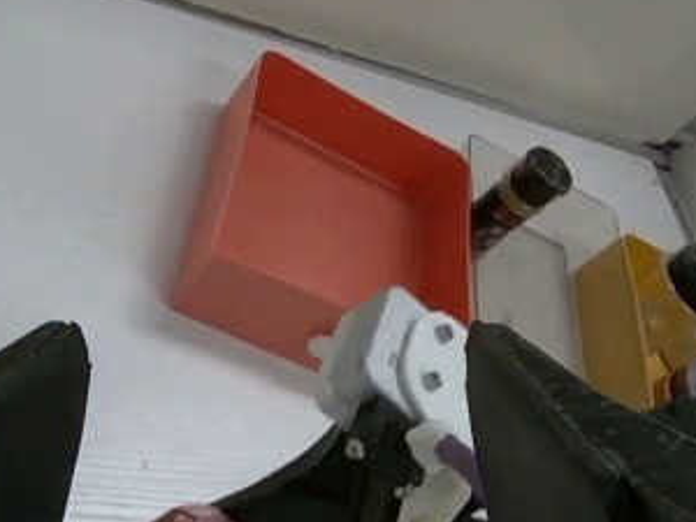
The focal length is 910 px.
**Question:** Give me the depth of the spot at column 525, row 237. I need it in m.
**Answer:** 0.788 m.

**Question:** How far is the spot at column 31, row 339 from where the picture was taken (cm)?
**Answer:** 13.2 cm.

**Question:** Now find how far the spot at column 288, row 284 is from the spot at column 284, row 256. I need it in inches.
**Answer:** 4.0 in.

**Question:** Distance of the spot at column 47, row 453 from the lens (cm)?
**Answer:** 12.6 cm.

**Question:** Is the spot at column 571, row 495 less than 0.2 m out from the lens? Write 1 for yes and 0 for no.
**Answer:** 1

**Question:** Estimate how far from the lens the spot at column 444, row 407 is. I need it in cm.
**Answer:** 25.3 cm.

